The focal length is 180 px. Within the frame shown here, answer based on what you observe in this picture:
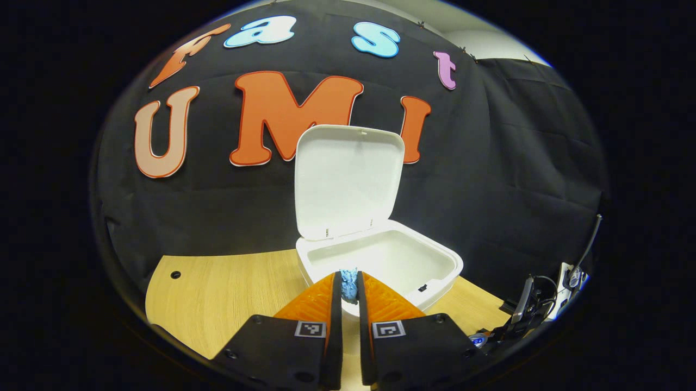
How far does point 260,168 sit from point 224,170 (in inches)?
4.57

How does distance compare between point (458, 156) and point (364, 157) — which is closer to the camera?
point (364, 157)

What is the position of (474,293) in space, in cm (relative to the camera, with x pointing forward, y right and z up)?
(41.8, 46.5, -39.5)

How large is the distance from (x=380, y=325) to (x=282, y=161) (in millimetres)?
503

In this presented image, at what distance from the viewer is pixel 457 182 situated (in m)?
0.664

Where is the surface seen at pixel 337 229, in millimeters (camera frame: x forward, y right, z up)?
(315, -19, -64)

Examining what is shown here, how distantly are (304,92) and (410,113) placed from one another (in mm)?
394

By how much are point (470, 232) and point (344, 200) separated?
663 mm

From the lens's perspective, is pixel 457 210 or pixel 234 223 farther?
pixel 457 210

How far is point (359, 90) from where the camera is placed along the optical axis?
45.6 cm

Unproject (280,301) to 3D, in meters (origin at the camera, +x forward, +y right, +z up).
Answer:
(0.400, -0.194, -0.340)

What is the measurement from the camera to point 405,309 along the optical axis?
0.260 ft

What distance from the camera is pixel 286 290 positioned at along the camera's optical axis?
44.7cm

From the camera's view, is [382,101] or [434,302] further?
[382,101]

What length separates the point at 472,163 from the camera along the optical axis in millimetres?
594

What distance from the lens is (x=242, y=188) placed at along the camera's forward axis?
461 millimetres

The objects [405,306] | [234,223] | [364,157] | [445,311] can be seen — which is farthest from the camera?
[234,223]

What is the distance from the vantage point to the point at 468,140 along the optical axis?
59.3 centimetres

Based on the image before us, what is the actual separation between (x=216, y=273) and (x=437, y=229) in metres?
0.903

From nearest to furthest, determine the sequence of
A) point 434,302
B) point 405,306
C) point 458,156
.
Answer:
point 405,306, point 434,302, point 458,156

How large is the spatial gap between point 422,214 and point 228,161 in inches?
30.14

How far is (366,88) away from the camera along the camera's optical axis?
0.461 m

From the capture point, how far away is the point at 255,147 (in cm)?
42.6
